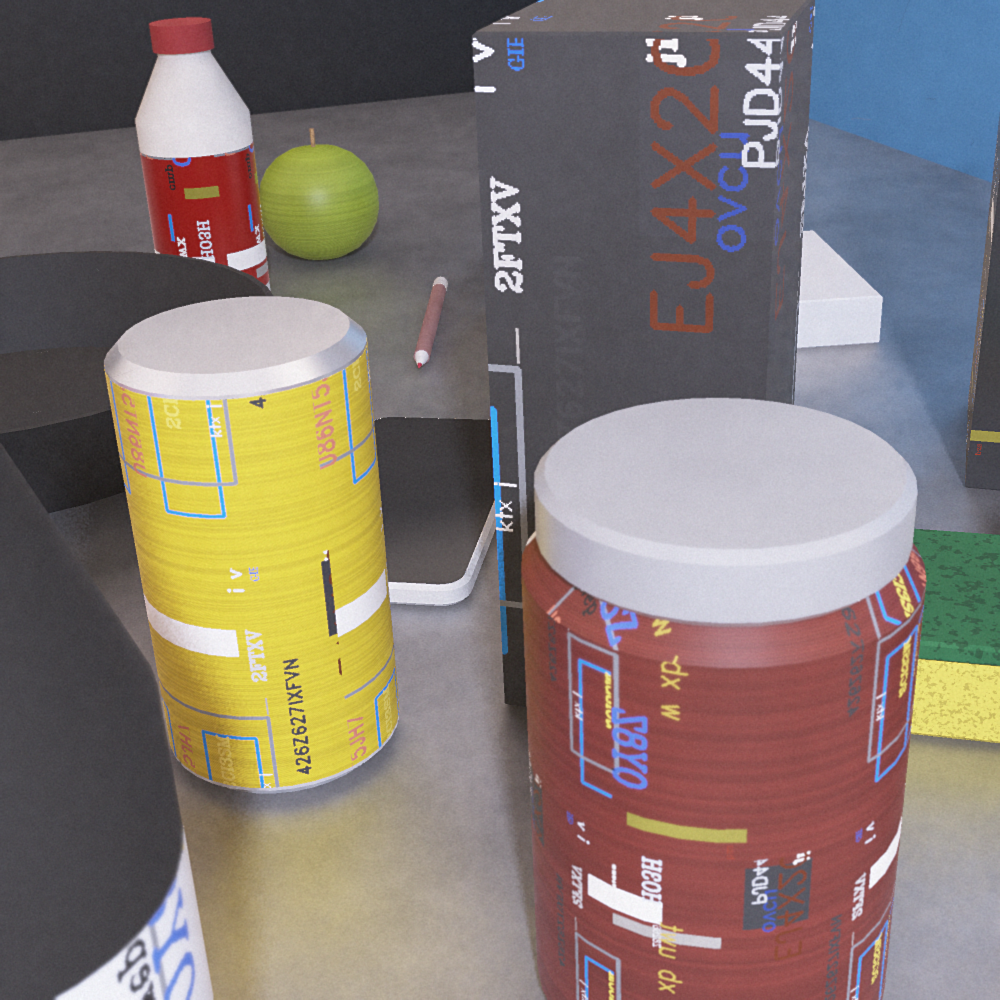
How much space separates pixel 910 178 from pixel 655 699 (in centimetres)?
79.4

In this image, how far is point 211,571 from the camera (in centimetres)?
35.4

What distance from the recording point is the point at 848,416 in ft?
1.979

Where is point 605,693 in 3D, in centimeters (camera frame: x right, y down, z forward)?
(1.9, 3.4, 25.3)

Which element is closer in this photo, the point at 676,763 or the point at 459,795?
the point at 676,763

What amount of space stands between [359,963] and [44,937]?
0.176m

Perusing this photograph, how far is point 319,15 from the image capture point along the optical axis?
1.242m

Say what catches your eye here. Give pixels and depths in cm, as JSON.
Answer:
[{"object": "bottle", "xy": [199, 154], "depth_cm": 70.3}, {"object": "can", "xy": [259, 537], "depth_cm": 35.0}]

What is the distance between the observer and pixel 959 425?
1.936 feet

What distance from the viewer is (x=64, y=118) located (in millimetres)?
1210

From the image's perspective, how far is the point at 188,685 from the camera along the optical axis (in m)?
0.375

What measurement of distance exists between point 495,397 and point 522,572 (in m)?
0.112

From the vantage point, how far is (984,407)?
522mm

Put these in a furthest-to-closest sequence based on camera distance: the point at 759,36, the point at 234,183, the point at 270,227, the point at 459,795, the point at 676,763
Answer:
the point at 270,227 → the point at 234,183 → the point at 459,795 → the point at 759,36 → the point at 676,763

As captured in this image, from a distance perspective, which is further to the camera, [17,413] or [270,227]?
[270,227]

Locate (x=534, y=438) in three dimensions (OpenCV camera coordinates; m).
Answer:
(0.009, -0.016, 0.380)

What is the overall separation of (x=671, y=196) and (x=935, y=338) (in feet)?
1.252

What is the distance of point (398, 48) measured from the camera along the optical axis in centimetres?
127.5
